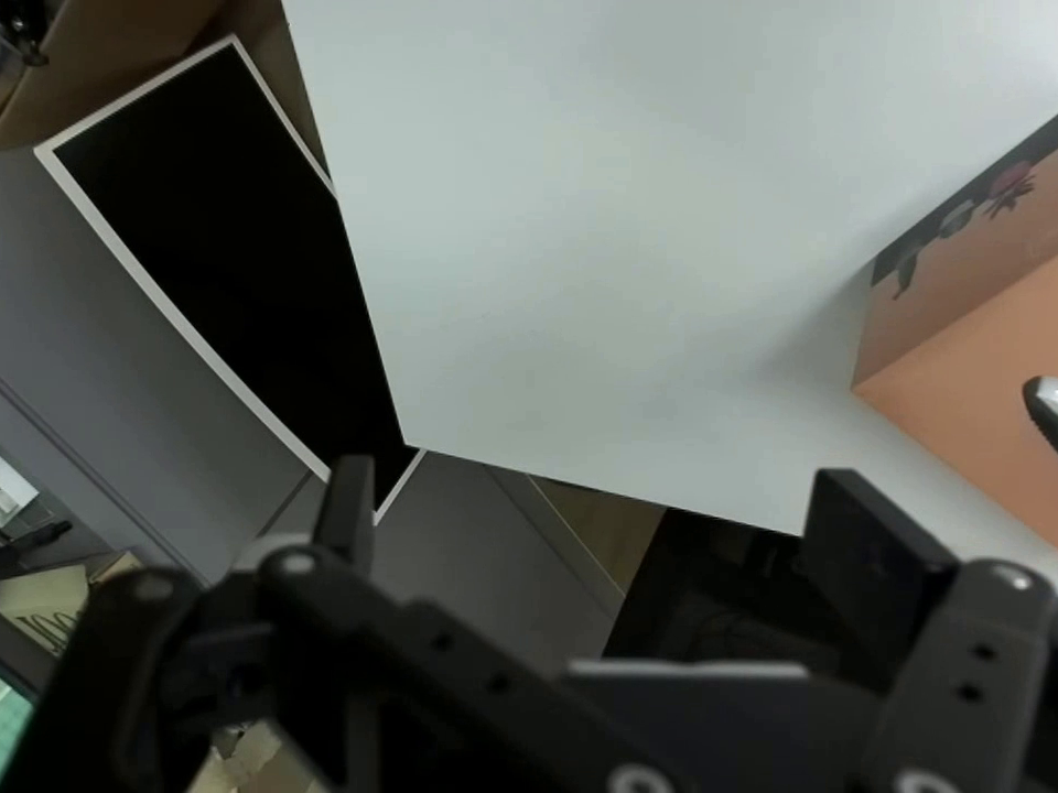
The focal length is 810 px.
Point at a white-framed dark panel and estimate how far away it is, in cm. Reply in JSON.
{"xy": [217, 253], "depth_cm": 131.8}
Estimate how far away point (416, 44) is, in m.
0.510
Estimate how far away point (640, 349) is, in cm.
58.9
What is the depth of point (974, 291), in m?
0.341
